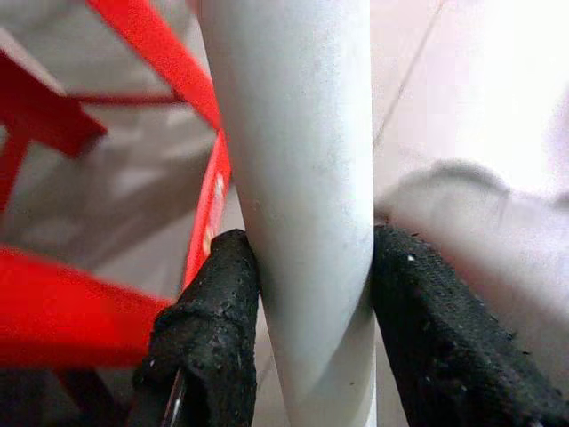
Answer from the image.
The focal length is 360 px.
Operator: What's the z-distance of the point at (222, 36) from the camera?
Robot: Roughly 6.6 cm.
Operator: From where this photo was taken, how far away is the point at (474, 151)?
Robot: Roughly 50.2 cm.
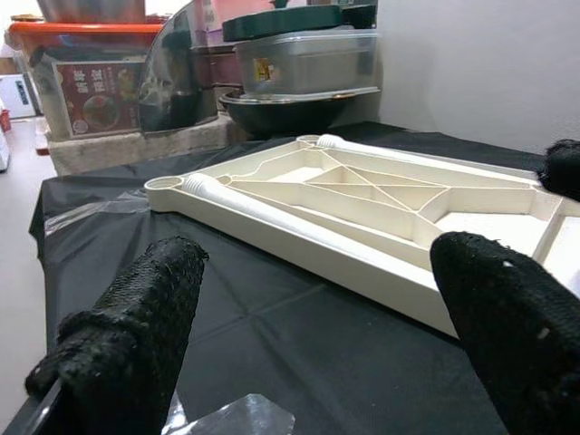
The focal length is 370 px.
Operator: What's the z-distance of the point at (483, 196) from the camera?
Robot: Roughly 43.4 cm.
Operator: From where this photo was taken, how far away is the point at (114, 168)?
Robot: Roughly 70.3 cm.
